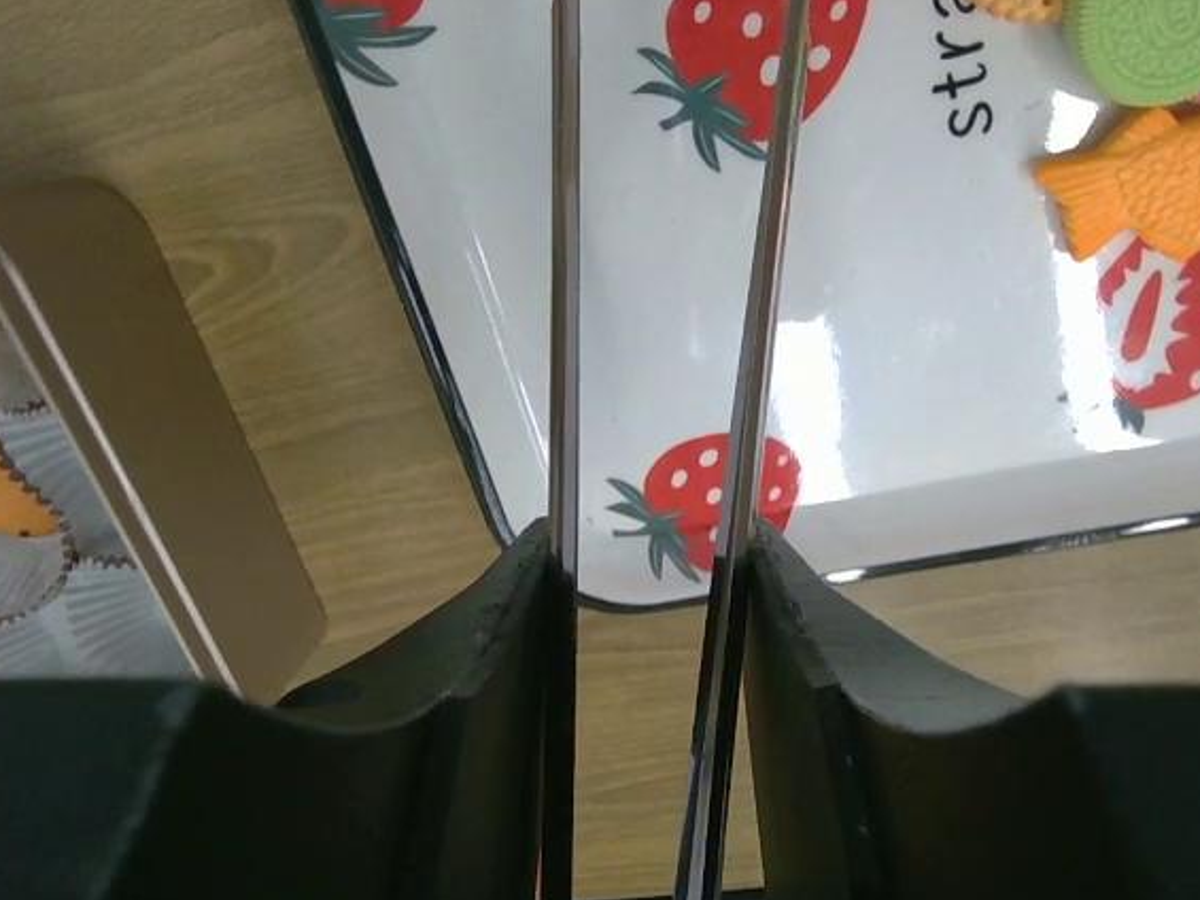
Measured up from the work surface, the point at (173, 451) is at 3.3 cm.
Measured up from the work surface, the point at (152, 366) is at 2.6 cm.
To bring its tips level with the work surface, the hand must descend 11.4 cm.
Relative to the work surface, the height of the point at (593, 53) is 0.0 cm.
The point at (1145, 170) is 1.9 cm above the work surface.
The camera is 24.2 cm above the work surface.
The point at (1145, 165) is 1.9 cm above the work surface.
